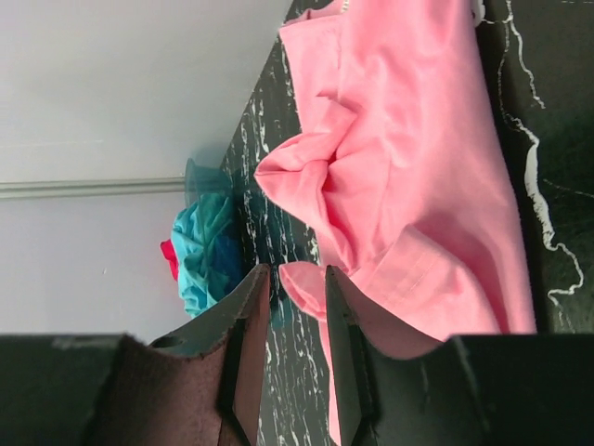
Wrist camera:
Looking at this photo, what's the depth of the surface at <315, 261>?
~0.404 metres

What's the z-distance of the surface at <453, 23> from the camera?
~0.186 metres

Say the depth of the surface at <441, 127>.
~0.186 metres

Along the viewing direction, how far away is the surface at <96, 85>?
~0.483 metres

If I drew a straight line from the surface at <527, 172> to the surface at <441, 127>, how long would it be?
~0.046 metres

